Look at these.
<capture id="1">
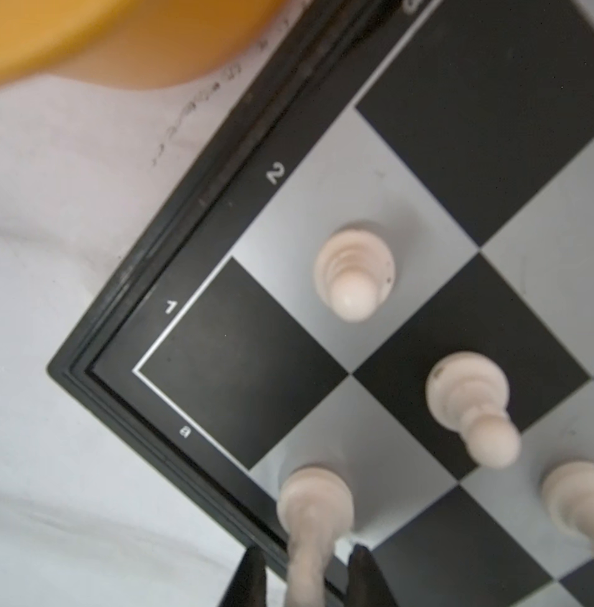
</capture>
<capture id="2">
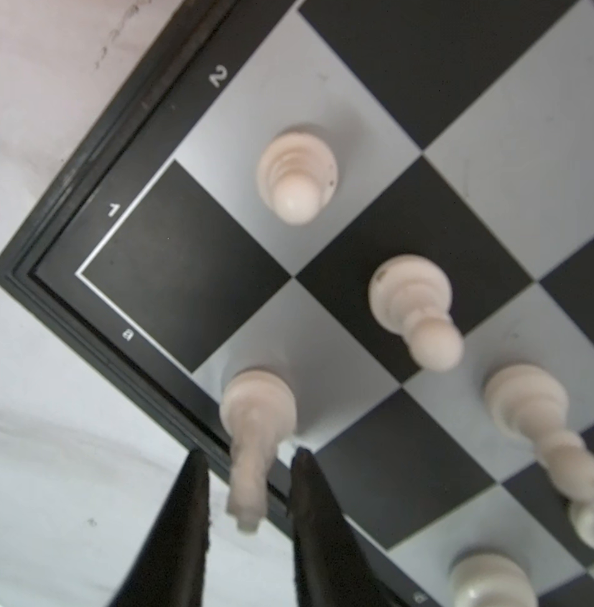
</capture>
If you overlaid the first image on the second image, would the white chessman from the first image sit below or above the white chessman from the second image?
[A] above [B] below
B

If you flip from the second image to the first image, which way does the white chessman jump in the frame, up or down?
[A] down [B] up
A

